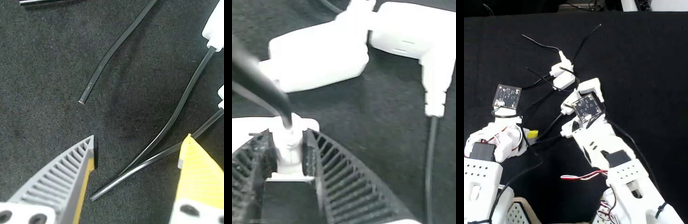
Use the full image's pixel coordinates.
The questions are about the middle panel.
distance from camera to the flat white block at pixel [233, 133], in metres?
0.143 metres
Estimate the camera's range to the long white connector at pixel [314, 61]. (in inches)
6.2 inches
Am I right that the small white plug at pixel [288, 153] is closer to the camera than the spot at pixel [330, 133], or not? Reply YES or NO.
YES
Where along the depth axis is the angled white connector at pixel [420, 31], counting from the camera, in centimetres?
17.5 centimetres
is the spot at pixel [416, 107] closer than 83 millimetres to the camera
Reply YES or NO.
NO
